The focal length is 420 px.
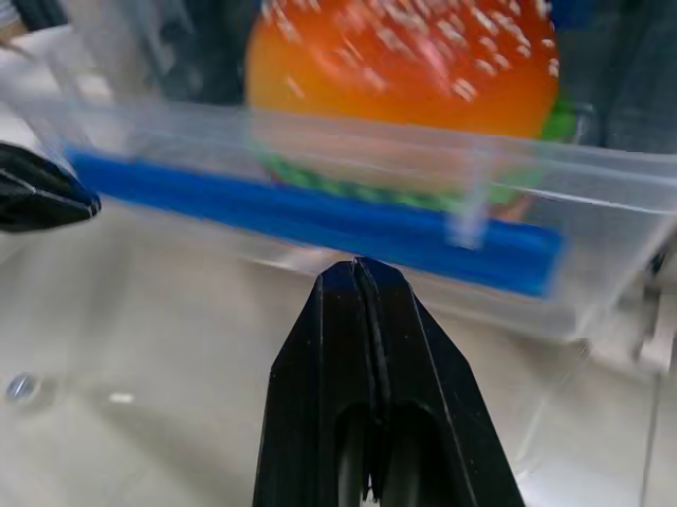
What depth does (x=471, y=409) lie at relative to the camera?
5.8 cm

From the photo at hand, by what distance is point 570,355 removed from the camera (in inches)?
6.06

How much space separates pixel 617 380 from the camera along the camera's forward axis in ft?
0.479

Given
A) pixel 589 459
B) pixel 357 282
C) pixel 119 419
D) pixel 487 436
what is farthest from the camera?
pixel 119 419

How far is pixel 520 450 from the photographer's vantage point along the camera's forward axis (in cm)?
13.8

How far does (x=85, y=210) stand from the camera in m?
0.154

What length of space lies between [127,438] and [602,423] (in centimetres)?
17.4

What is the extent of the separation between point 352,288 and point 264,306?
12.7cm

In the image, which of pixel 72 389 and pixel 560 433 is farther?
pixel 72 389

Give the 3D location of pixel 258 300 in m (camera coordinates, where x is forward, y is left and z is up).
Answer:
(0.199, 0.035, -0.024)

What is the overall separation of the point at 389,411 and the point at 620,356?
5.31 inches

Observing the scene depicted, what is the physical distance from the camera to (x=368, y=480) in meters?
0.060

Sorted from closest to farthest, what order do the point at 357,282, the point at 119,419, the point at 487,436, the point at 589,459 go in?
1. the point at 487,436
2. the point at 357,282
3. the point at 589,459
4. the point at 119,419

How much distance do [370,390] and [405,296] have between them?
21 millimetres

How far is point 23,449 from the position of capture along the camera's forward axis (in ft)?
0.542

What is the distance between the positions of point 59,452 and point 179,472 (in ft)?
0.175

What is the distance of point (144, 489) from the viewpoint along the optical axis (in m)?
0.147

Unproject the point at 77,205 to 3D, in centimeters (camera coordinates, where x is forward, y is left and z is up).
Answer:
(15.3, 9.4, 1.6)

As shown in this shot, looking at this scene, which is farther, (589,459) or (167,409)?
(167,409)

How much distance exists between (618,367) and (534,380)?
3.0 cm

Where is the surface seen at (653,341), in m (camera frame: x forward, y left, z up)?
(0.151, -0.117, -0.034)

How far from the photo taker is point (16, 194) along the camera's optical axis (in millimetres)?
149

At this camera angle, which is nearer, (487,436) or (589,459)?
(487,436)
